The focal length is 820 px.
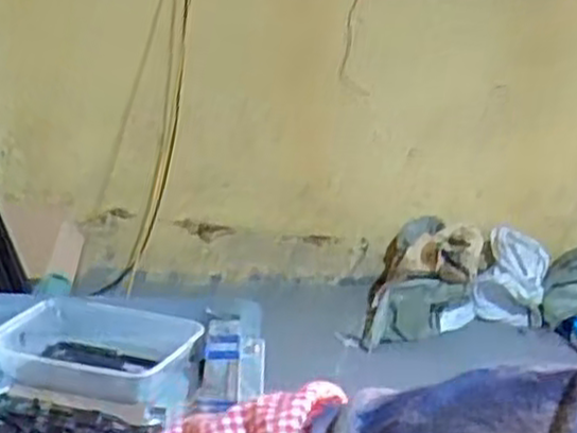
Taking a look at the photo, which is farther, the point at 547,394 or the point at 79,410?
the point at 79,410

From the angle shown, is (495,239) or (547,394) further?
(495,239)

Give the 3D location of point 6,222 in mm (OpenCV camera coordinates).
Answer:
(-608, 13, 1783)

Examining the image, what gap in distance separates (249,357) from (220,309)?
7.0 cm

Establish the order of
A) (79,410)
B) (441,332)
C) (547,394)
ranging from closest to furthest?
(547,394)
(79,410)
(441,332)

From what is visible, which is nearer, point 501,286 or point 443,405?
point 443,405

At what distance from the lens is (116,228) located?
112.91 inches

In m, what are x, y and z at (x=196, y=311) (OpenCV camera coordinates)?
(-0.083, 0.086, 0.745)

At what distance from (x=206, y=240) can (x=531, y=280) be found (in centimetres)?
115.0

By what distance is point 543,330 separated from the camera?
8.990 ft

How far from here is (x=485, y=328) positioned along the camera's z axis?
2754 mm

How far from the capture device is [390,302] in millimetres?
2604

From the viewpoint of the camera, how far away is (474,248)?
272.2 cm

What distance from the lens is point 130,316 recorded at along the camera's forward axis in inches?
28.89

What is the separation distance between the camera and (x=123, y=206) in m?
2.889

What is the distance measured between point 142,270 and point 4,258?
94.2 cm

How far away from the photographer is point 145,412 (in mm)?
628

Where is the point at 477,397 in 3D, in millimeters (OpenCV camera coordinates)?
(66, 63, 283)

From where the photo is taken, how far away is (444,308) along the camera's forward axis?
269.7cm

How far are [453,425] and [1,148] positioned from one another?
2573 millimetres

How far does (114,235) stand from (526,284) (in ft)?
4.724

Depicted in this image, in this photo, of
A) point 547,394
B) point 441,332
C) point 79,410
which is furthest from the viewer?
point 441,332

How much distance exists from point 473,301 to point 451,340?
0.148m
